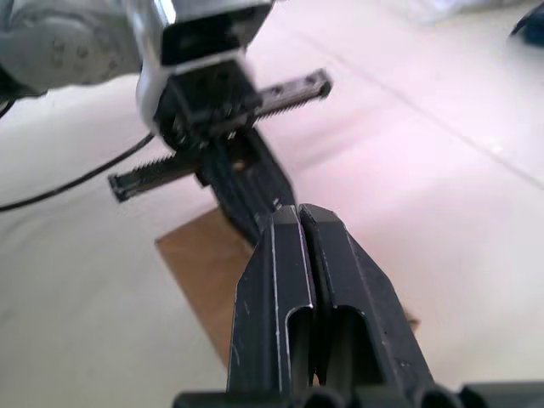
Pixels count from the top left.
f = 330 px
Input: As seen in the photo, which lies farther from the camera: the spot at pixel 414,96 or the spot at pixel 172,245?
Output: spot at pixel 414,96
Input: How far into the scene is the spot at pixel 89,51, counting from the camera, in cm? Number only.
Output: 18.0
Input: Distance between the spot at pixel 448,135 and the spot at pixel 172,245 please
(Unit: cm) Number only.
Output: 25.7
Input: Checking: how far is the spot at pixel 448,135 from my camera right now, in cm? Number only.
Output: 29.0
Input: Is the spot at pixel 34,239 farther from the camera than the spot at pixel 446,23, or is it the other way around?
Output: spot at pixel 446,23
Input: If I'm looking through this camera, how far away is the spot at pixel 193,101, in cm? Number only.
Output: 14.9
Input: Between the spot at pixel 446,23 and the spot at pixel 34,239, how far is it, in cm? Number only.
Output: 52.7
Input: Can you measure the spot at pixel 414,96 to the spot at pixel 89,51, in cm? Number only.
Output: 29.2
